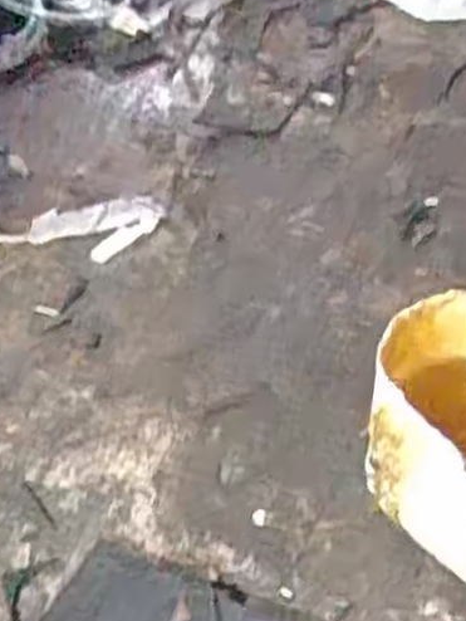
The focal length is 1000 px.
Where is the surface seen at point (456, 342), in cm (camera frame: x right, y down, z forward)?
(14.1, 2.1, 63.7)

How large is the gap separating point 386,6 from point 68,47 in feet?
1.13

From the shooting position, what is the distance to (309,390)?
724mm

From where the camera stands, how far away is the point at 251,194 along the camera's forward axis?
2.908 feet

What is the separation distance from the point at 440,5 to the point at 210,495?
69.6 cm

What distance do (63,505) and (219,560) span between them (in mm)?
121

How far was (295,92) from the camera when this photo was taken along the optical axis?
1.01m

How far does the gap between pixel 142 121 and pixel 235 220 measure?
19.8 cm

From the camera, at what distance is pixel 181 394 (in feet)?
2.39

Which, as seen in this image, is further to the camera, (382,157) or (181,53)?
(181,53)

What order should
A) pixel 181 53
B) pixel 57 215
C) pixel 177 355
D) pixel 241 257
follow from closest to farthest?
pixel 177 355, pixel 241 257, pixel 57 215, pixel 181 53

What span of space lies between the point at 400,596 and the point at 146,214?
0.43 meters

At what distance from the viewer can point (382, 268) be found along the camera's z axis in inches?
32.38

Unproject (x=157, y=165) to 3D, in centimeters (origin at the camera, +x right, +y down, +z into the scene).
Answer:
(-7.1, -13.6, 95.5)

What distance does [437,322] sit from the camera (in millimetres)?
626

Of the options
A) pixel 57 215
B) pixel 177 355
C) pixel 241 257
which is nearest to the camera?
pixel 177 355

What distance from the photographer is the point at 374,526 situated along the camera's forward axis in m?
0.65

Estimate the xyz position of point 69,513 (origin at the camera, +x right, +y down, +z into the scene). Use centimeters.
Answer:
(-11.4, 14.1, 68.9)

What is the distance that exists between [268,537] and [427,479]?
13.7cm

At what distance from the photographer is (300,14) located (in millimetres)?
1063

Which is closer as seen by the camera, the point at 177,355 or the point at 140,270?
the point at 177,355

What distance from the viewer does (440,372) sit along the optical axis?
646 millimetres

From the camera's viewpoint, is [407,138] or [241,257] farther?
[407,138]
